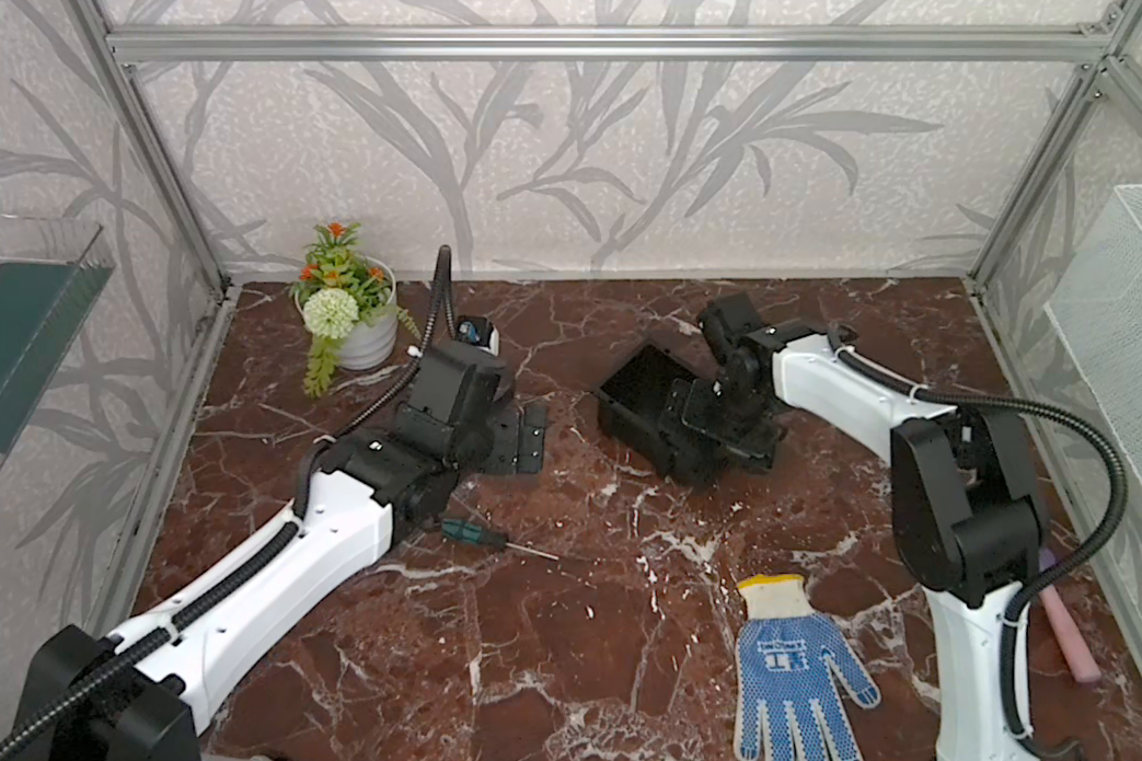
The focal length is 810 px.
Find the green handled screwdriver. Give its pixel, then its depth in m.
(465, 529), 0.943 m
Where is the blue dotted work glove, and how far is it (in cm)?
(793, 663), 86.3 cm
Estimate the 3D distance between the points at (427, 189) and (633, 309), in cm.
34.7
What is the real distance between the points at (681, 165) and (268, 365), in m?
0.645
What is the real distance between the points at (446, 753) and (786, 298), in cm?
78.1
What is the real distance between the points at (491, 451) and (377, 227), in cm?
57.5
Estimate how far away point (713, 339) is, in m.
0.881
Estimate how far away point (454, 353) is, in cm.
63.9
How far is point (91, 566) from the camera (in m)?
0.966
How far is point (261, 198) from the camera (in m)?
1.161
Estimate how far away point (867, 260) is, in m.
1.272
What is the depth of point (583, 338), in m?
1.164
